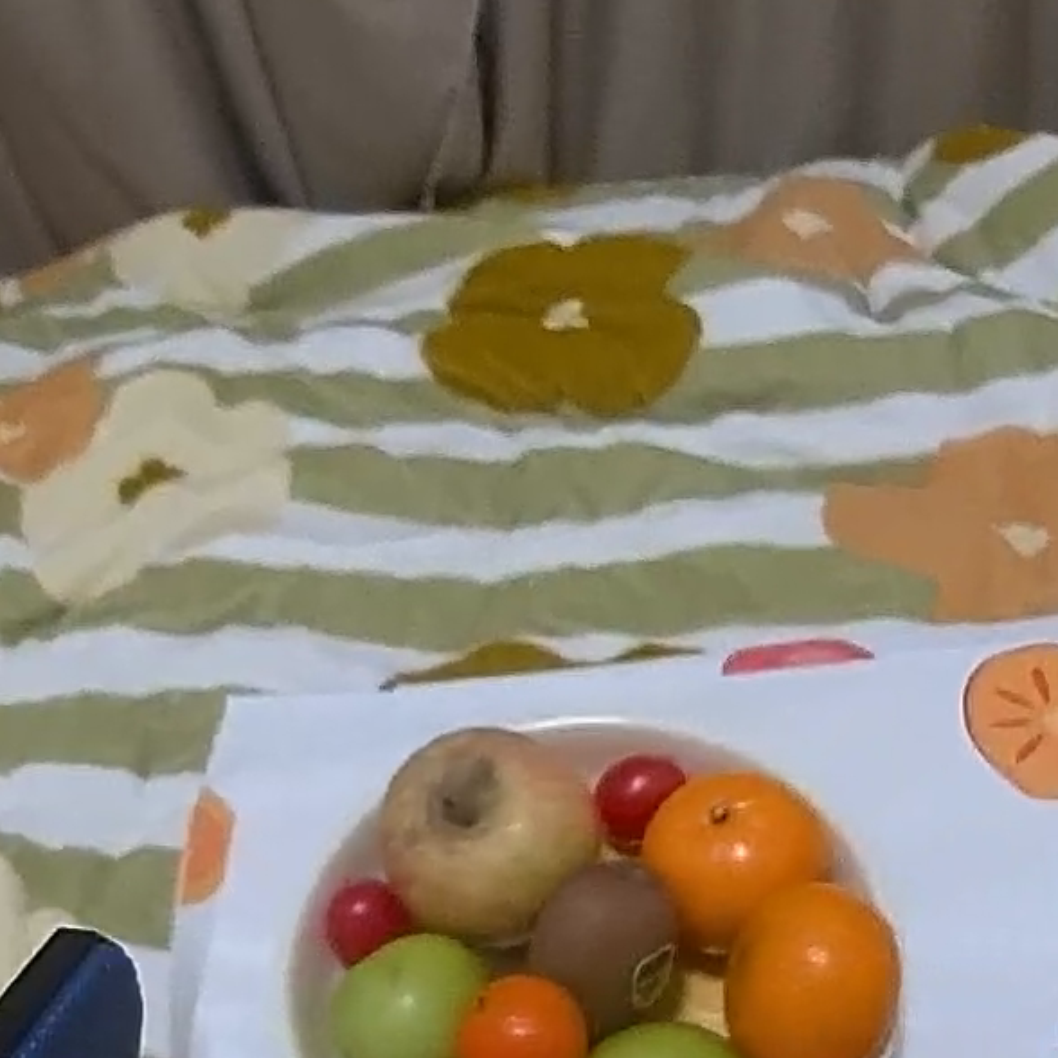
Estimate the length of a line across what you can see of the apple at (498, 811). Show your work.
Real size ~ 6.8 cm
Opposite edges: (407, 908), (556, 752)
Apparent size = sqrt((556 - 407)**2 + (908 - 752)**2) = 216 px
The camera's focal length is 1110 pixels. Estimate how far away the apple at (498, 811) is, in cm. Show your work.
Depth = focal length * real size / apparent size = 1110 * 6.8 / 216 = 34.9 cm
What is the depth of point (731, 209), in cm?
121.2
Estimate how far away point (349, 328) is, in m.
1.028
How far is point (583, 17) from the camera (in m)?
1.185
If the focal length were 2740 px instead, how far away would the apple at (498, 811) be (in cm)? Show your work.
Depth = focal length * real size / apparent size = 2740 * 6.8 / 216 = 86.3 cm
